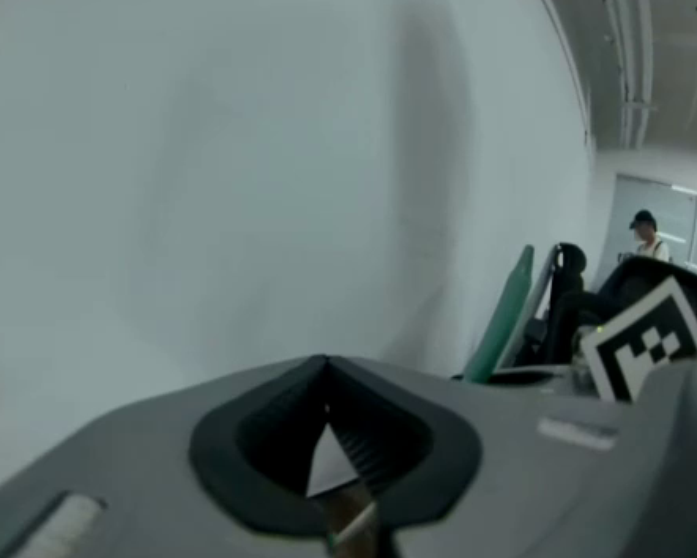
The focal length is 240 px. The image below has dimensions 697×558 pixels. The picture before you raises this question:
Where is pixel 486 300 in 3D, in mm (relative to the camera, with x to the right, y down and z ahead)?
(416, 72, 688)

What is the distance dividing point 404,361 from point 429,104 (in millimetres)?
514

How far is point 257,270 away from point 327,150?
6.68 inches

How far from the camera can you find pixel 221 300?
27.0 centimetres

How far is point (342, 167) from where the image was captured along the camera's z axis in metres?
0.275

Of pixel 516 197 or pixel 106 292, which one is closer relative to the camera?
pixel 106 292

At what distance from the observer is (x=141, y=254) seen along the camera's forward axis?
197 mm

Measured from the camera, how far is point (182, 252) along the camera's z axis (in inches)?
8.78

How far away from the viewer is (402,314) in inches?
18.68

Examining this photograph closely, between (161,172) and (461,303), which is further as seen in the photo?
(461,303)

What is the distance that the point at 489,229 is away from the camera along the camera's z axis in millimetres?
535

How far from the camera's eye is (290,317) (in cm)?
33.5

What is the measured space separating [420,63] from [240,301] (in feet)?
1.368

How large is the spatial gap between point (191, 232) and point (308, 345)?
0.795ft

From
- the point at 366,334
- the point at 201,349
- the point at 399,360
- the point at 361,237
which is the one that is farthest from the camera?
the point at 399,360

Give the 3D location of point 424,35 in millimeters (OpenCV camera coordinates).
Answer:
(129, -352, 240)

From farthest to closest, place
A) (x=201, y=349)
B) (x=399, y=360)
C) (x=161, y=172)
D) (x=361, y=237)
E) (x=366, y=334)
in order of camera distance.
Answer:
(x=399, y=360) → (x=366, y=334) → (x=361, y=237) → (x=201, y=349) → (x=161, y=172)

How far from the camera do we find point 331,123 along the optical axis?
23.2cm

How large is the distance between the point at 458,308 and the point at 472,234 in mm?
198

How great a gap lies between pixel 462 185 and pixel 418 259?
0.164m

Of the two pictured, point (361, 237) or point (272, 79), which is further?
point (361, 237)

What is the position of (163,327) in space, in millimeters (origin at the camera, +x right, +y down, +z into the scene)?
(-221, 66, 239)

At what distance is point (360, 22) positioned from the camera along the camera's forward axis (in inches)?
7.35
